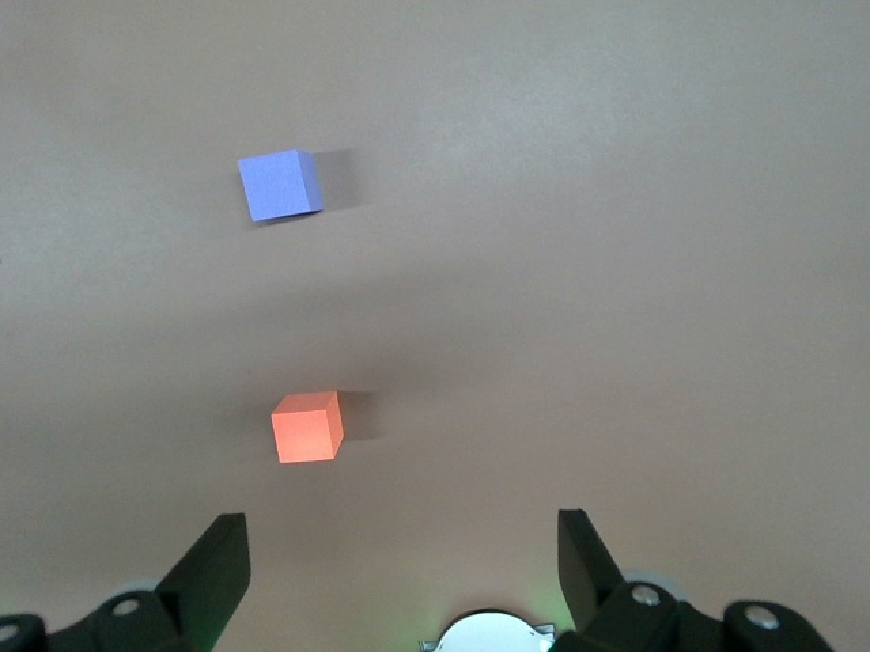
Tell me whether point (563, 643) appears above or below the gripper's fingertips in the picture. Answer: below
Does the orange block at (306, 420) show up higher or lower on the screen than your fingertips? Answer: higher
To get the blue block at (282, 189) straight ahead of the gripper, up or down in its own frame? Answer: up
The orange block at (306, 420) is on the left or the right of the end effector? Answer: left
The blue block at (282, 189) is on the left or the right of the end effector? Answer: left
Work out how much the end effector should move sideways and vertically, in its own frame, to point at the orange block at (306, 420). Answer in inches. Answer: left by 5.1, down by 3.5
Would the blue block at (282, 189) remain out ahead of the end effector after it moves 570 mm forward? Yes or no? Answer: no
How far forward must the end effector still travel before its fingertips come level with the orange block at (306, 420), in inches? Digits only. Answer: 16.0
